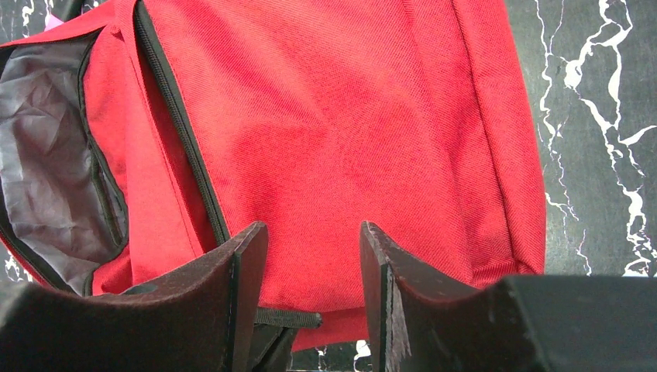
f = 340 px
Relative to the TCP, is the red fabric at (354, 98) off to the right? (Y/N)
Y
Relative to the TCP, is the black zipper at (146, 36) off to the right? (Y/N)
N
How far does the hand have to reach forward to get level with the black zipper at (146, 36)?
around 125 millimeters
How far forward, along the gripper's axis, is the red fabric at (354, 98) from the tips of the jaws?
around 81 millimeters
